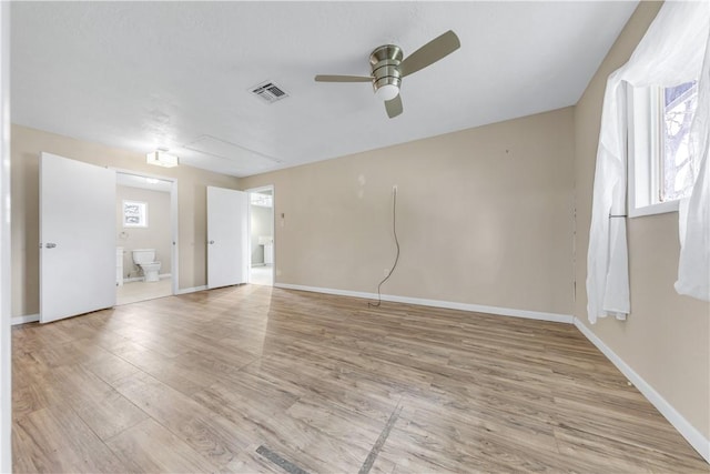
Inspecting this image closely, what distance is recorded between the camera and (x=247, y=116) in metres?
2.77

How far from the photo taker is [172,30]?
5.41ft

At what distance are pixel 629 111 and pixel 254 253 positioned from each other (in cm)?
895

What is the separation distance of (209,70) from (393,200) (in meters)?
2.59

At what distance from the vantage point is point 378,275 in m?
3.86

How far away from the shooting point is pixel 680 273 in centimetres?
107

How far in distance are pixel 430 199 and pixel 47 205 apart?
182 inches

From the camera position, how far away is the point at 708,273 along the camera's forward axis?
95 cm

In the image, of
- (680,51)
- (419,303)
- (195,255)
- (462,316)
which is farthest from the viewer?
(195,255)

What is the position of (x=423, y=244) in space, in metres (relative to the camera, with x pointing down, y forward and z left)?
(0.11, 3.50, -0.96)

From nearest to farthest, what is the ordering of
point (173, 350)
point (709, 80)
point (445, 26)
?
point (709, 80) < point (445, 26) < point (173, 350)

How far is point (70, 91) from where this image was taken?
2266mm

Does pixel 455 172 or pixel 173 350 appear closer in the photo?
pixel 173 350

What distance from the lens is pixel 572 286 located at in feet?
8.86

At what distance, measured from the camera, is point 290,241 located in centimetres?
480

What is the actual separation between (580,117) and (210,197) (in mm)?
5534

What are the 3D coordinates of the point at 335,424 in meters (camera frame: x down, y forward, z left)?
(0.98, 1.29, 0.10)

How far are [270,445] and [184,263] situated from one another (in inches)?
169

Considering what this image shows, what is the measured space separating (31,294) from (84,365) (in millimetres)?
2128

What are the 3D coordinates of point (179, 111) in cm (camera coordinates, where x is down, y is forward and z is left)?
(-133, 263, 187)

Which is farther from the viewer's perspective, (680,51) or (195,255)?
(195,255)

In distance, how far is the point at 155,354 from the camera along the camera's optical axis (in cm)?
205

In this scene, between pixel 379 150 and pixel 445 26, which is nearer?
pixel 445 26
